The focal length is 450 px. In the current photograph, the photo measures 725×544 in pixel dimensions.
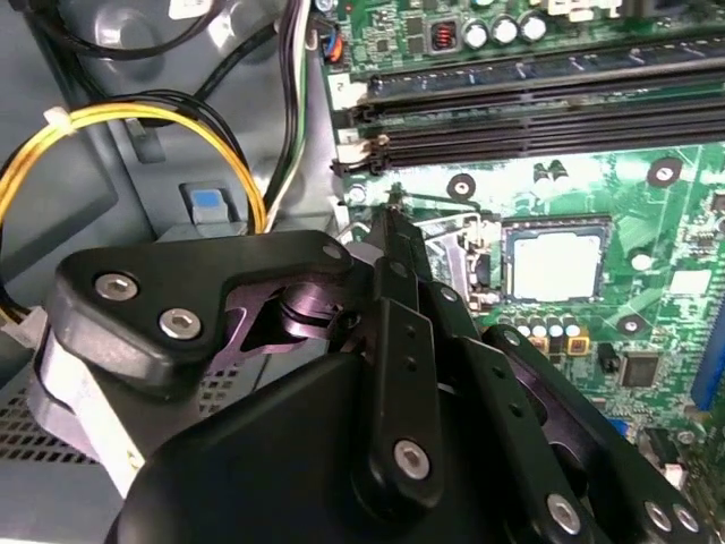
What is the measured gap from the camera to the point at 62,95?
183mm

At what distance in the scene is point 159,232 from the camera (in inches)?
9.26

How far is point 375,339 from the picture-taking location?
90 mm

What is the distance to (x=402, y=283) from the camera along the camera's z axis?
0.12 m

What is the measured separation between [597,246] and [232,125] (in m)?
0.16

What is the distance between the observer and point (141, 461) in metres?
0.06

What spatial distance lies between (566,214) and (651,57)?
6.5cm

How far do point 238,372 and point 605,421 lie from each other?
0.320 feet

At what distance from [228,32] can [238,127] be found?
1.49 inches

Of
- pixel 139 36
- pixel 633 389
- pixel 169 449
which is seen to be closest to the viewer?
pixel 169 449

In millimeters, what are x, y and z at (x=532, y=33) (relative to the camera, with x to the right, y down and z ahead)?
(54, -74, 140)

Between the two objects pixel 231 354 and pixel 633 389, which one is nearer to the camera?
pixel 231 354

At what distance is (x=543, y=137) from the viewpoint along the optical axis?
6.45 inches

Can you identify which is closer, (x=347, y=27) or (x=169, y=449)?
(x=169, y=449)

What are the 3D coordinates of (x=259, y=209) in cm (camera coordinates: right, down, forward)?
(-4.0, -2.4, 17.9)

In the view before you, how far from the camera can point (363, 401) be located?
0.08m

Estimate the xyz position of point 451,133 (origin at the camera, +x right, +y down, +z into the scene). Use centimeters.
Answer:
(3.4, -5.1, 16.9)

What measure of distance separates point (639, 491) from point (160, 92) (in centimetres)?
15.8

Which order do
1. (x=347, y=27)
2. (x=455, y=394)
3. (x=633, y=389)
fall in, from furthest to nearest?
(x=633, y=389) → (x=347, y=27) → (x=455, y=394)

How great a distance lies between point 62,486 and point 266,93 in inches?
5.97

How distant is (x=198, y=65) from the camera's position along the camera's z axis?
7.24 inches

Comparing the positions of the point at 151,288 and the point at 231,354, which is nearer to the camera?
the point at 151,288

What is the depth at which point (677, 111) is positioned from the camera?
152 mm
